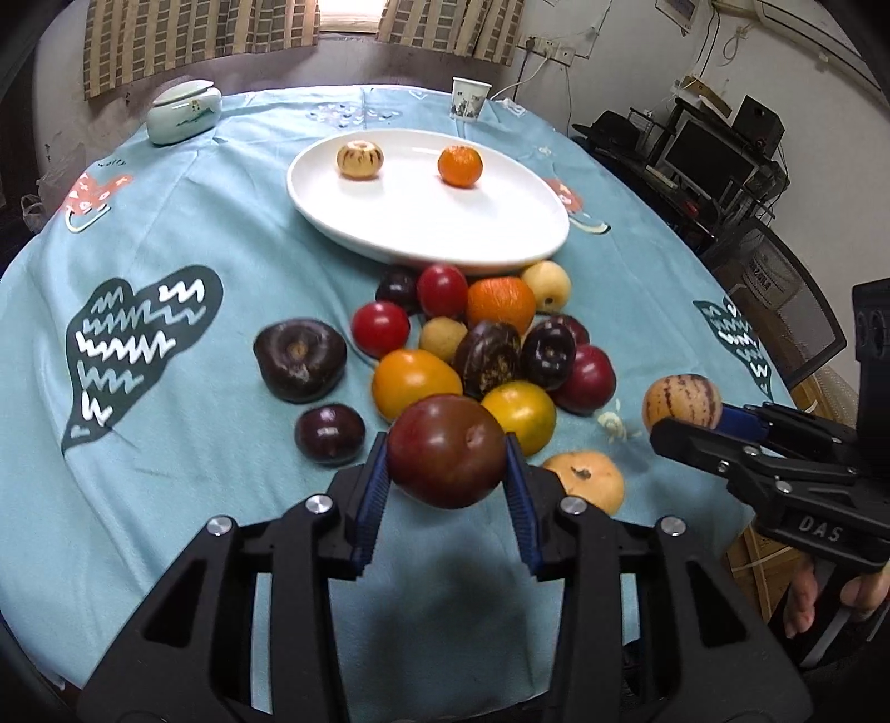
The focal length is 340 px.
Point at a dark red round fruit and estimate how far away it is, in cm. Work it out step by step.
Position in the image: (381, 327)
Opposite edges: (354, 341), (406, 313)
Span in the image = √((406 - 354)² + (341 - 313)²) = 59 px
Physical span ≈ 3.2 cm
Distance from the camera = focal length × physical span / span in the image = 340 × 3.2 / 59 = 18.4 cm
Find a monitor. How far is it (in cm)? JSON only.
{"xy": [706, 162], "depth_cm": 97.4}
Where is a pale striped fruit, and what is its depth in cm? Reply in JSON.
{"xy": [687, 397], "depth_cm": 12.3}
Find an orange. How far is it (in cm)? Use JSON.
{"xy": [459, 162], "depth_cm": 30.3}
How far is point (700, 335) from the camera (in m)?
0.282
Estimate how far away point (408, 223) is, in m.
0.267
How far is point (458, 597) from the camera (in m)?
0.118
